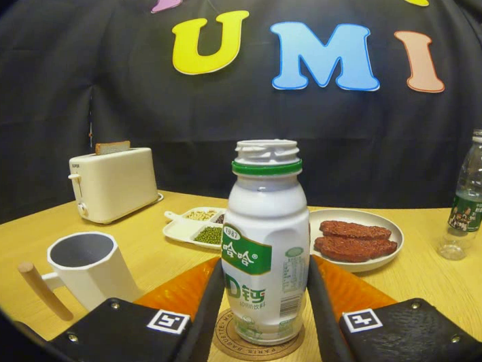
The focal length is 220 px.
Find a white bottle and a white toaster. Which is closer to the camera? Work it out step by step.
White bottle: at (265, 244), depth ≈ 10.2 cm
White toaster: at (113, 184), depth ≈ 43.7 cm
Comparison: 10.2 < 43.7
Answer: white bottle
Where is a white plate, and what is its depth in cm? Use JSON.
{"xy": [372, 259], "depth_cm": 25.7}
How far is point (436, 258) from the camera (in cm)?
25.2
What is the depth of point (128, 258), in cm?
28.9
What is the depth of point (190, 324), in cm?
6.5
